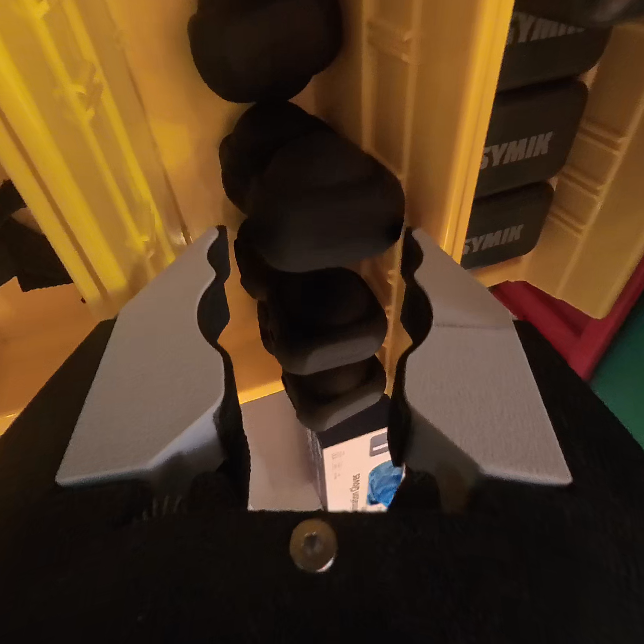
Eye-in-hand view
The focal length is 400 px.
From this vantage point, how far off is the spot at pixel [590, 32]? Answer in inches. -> 5.4 in
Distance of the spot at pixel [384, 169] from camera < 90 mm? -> no
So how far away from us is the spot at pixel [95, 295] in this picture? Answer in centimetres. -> 10.6 cm
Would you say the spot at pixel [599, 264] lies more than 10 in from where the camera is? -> no
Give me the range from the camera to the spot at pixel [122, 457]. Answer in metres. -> 0.068 m
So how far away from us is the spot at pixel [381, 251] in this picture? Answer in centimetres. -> 13.8 cm
